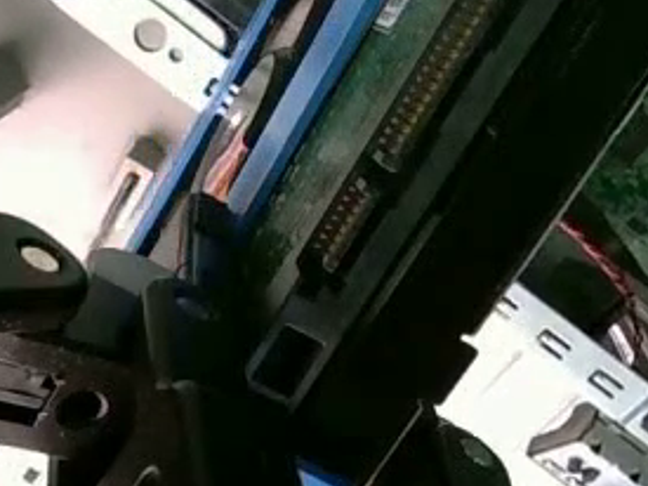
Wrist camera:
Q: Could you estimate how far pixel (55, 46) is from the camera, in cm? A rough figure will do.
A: Depth: 43 centimetres.
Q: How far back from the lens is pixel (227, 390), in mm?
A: The camera is 102 millimetres from pixel (227, 390).
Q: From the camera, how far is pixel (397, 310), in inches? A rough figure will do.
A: Roughly 5 inches.
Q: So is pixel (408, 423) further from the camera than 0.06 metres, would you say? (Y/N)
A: Y
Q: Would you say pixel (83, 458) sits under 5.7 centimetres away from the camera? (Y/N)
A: N
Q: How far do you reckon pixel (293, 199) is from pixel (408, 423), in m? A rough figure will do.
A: That's roughly 0.04 metres.
